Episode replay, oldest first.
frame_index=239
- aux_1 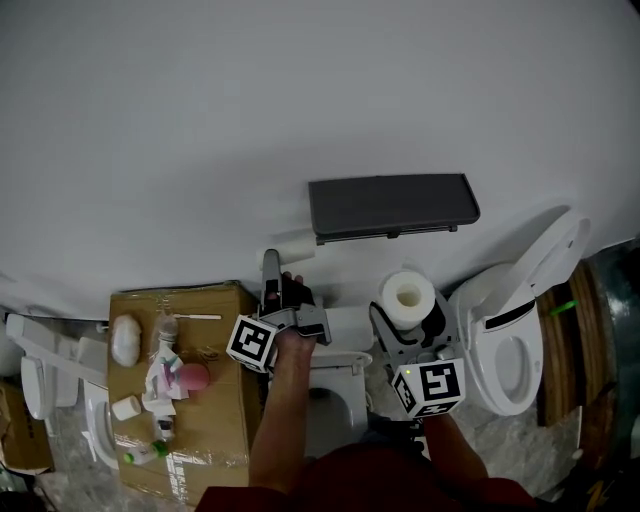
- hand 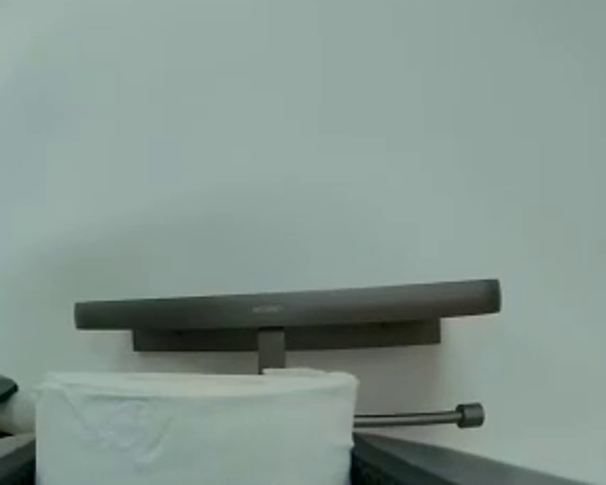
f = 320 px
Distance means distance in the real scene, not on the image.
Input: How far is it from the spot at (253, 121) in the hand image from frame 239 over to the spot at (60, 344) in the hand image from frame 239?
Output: 12.7 inches
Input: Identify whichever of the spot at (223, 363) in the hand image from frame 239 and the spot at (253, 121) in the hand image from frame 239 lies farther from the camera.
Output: The spot at (253, 121) in the hand image from frame 239
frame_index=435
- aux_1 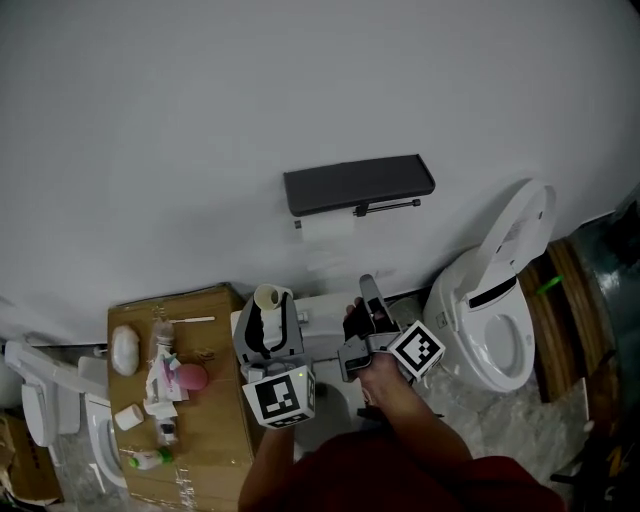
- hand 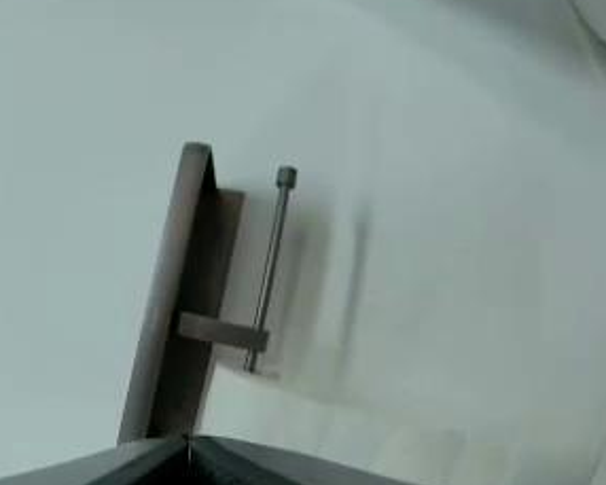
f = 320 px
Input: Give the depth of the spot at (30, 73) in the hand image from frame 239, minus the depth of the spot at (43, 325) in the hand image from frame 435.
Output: 3.0 inches
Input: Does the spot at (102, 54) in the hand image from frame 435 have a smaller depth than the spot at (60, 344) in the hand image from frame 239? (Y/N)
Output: N
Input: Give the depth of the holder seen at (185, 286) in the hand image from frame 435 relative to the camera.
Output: 9.2 inches
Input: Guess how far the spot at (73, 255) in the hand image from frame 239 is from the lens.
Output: 11.3 inches
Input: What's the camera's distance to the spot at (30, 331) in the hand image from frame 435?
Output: 10.7 inches
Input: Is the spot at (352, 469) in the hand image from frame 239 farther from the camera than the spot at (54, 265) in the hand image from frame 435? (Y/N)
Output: N
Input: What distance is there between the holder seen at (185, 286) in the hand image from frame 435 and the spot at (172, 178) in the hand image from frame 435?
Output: 6.3 inches
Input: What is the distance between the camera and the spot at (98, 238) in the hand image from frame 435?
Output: 12.2 inches
